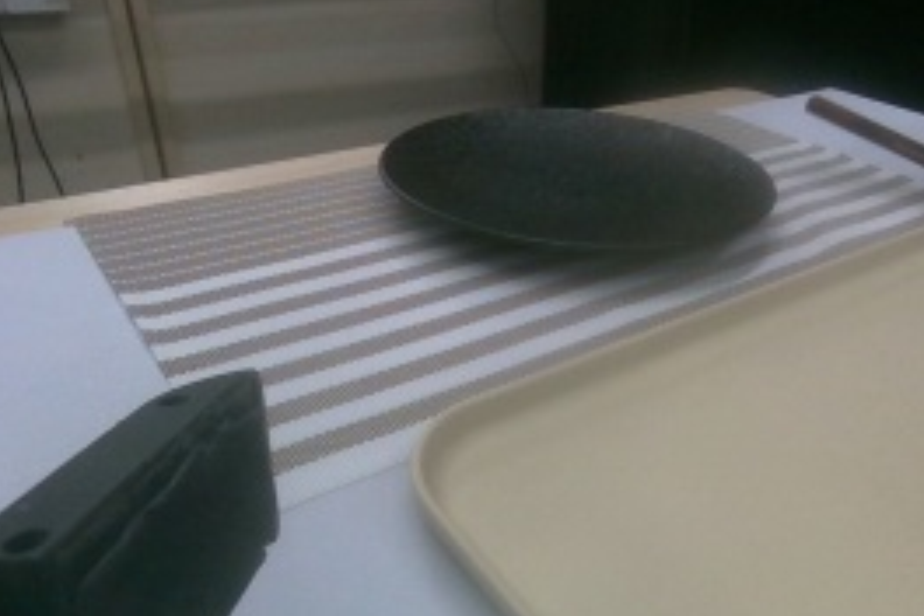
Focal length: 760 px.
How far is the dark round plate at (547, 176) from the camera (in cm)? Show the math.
Real size ≈ 20.2 cm
Opposite edges: (383, 178), (768, 178)
Size in pixels = 768 − 383 = 385 px
Depth = focal length × real size ÷ size in pixels = 760 × 20.2 ÷ 385 = 39.9 cm
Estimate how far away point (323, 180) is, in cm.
42.3
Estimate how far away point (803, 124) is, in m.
0.587
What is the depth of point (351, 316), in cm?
30.1
